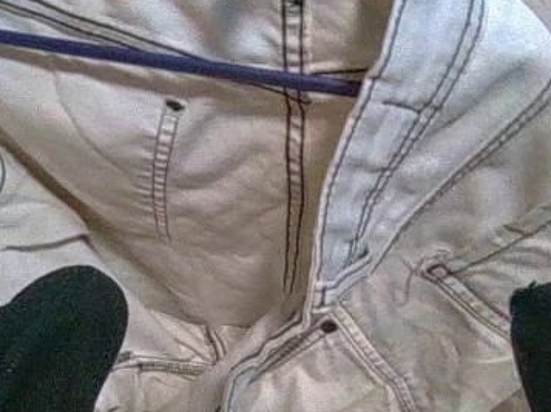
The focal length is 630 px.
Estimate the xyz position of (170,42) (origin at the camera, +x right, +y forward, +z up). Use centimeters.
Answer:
(-4.5, 27.6, 7.0)

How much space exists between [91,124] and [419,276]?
0.597ft

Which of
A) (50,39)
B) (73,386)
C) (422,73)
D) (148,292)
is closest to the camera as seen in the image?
(73,386)

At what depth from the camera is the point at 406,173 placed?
0.245 m

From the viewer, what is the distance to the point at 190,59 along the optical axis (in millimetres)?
277

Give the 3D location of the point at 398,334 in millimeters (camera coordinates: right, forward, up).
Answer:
(70, 351, -72)

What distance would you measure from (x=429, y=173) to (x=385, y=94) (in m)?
0.051

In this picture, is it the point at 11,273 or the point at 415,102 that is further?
the point at 11,273

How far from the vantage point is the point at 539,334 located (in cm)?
9.2

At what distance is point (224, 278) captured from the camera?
388mm

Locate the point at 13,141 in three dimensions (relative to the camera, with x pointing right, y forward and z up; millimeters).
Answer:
(-138, 331, 34)

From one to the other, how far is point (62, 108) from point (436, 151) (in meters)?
0.179

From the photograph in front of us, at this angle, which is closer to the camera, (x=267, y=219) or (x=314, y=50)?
(x=314, y=50)

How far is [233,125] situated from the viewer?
30.1 cm

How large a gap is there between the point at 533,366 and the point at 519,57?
0.160 m

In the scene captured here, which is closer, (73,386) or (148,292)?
(73,386)

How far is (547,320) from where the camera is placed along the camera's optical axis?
0.294ft

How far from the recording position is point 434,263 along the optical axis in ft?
1.034

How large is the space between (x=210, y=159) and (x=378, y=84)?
12.5 cm

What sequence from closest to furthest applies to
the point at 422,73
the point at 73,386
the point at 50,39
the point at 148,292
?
the point at 73,386 < the point at 422,73 < the point at 50,39 < the point at 148,292

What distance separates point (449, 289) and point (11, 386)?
28.8 cm

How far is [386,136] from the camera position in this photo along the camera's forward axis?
22.7 centimetres

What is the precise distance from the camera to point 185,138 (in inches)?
12.29
